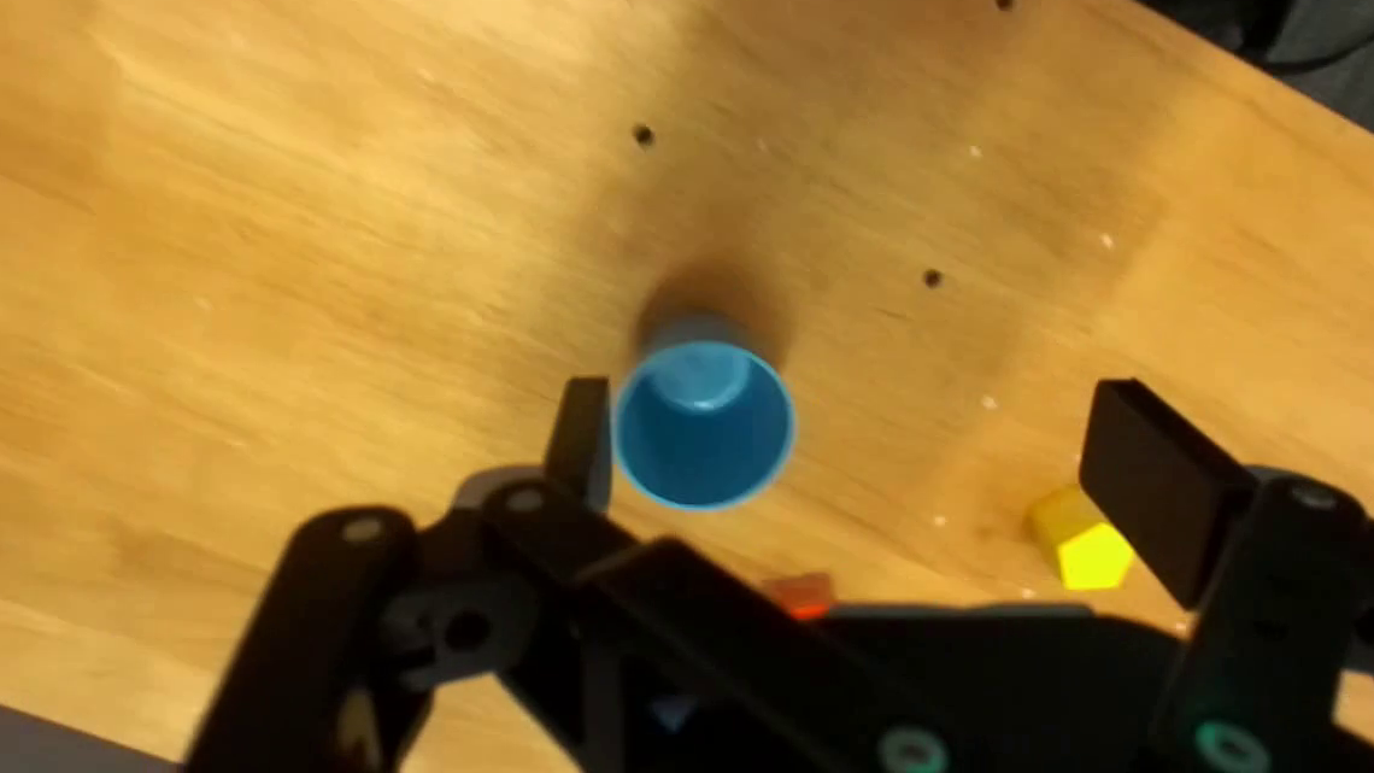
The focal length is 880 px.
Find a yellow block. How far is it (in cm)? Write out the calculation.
Location: (1087, 551)
Edge pixels: (1051, 494), (1110, 588)
Size in the image = √((1110 - 1051)² + (588 - 494)²) = 111 px
Real size ≈ 5.8 cm
Depth = focal length · real size / size in the image = 880 · 5.8 / 111 = 46.0 cm
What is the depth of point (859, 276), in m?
0.448
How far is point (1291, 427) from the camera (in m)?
0.470
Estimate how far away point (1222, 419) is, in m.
0.468
